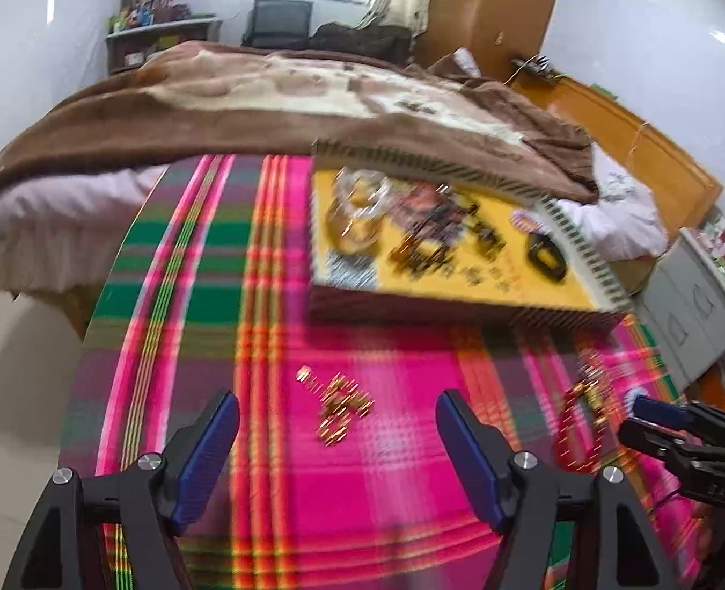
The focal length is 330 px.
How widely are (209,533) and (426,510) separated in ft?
0.36

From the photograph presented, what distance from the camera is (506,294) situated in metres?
0.28

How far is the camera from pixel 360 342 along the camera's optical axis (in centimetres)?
21.2

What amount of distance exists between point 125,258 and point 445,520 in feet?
0.94

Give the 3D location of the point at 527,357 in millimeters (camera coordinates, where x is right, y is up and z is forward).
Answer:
(133, -48, 236)

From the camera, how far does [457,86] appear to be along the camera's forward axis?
1383 mm

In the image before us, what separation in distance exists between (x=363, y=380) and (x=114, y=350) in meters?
0.16

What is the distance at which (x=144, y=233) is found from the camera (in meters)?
0.23

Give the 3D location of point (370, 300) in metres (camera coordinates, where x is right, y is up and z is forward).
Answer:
(0.005, -0.004, 0.204)

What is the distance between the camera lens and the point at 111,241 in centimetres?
34.9

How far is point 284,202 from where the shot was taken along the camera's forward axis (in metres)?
0.30

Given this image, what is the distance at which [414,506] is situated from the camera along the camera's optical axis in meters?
0.15

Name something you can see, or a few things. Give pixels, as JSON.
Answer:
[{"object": "small gold chain", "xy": [341, 406]}]

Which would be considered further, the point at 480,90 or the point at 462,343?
the point at 480,90

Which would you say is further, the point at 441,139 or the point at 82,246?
the point at 441,139

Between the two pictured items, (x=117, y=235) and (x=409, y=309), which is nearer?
(x=409, y=309)

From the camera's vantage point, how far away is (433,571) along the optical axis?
4.77 inches

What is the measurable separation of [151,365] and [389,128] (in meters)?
0.67
